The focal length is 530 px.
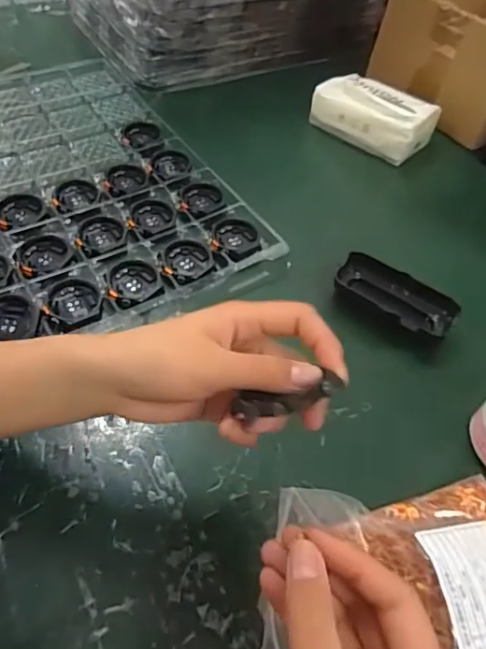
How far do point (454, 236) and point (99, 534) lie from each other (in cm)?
47.7

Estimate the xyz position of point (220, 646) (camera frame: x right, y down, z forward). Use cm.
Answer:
(-1.5, 18.4, 33.9)

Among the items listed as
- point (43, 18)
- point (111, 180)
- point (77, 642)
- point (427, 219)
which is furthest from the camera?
point (43, 18)

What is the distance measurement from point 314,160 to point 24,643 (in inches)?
23.02

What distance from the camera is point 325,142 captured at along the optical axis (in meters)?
0.695

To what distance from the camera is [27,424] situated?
1.036 feet

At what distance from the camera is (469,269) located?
581 mm

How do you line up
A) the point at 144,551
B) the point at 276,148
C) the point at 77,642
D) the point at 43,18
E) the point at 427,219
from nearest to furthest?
the point at 77,642
the point at 144,551
the point at 427,219
the point at 276,148
the point at 43,18

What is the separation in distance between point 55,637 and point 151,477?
104 mm

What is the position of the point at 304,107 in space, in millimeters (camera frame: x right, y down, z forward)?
(85, -308, 714)

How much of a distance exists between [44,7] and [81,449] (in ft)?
2.599

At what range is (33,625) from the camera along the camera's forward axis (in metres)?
0.327

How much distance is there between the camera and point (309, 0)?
727 millimetres

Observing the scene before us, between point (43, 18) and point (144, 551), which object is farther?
point (43, 18)

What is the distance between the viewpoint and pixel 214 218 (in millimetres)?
534

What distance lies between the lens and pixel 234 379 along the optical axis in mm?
282

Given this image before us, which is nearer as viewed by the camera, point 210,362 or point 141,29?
point 210,362

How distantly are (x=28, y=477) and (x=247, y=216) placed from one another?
316 millimetres

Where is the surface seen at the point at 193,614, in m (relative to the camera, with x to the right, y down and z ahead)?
(-0.031, 0.171, 0.345)

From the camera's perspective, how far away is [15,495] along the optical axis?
1.203 feet

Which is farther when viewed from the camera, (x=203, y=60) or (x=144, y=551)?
(x=203, y=60)

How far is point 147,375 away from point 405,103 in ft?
1.805

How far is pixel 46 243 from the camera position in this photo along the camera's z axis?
1.617 feet
